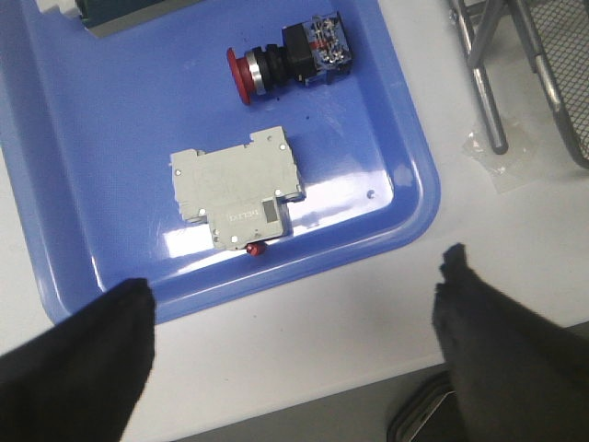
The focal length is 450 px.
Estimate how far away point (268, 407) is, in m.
0.303
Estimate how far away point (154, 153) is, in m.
0.326
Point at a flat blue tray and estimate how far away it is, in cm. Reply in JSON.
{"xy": [386, 120], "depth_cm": 29.6}
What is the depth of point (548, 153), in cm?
30.6
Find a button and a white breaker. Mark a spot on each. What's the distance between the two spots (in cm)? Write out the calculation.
Button: pixel (290, 56), depth ≈ 28.9 cm
White breaker: pixel (236, 189), depth ≈ 28.0 cm
Gap across the image ≈ 9.1 cm
Depth gap = 28.9 - 28.0 = 0.9 cm
Straight-line distance = √(gap across the image² + depth gap²) = √(9.1² + 0.9²) = 9.1 cm
